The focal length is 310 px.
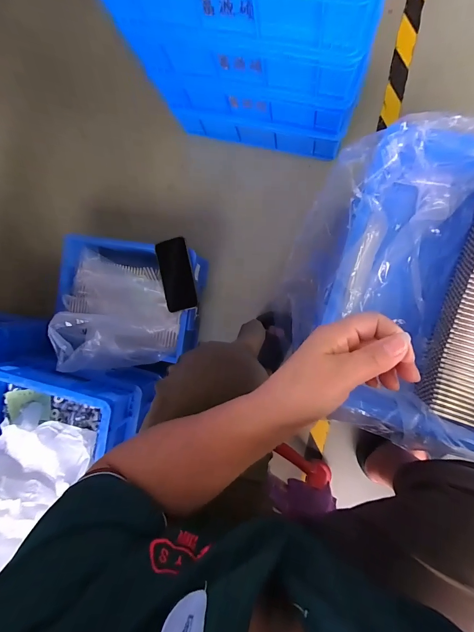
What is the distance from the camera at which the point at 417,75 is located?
2.733ft

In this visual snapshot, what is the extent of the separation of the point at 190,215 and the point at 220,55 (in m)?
0.420

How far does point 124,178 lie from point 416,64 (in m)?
1.171

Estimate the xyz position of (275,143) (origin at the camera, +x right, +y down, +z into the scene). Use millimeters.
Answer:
(92, -413, 734)

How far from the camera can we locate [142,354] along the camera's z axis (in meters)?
0.664

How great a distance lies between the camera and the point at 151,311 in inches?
26.93

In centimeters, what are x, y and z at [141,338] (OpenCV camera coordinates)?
(-20.4, 4.8, 65.7)

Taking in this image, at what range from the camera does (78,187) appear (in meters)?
1.231

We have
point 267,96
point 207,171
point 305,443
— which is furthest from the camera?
point 207,171

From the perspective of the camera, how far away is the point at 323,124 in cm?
61.8

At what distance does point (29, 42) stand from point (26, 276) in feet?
2.544

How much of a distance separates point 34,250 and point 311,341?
3.551 feet

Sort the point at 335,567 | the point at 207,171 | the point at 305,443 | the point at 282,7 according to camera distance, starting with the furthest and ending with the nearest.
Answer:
1. the point at 207,171
2. the point at 305,443
3. the point at 282,7
4. the point at 335,567

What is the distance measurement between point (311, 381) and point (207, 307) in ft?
2.521

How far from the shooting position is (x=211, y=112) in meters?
0.691

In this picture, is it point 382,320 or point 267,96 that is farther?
point 267,96

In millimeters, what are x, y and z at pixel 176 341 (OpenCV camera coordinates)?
(-139, 60, 707)

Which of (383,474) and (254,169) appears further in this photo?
(254,169)

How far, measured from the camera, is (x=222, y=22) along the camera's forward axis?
1.503ft

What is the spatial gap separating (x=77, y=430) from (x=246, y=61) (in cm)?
69.5

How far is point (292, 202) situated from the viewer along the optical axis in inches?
38.55

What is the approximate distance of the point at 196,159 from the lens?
0.857m

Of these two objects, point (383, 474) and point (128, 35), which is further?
point (383, 474)
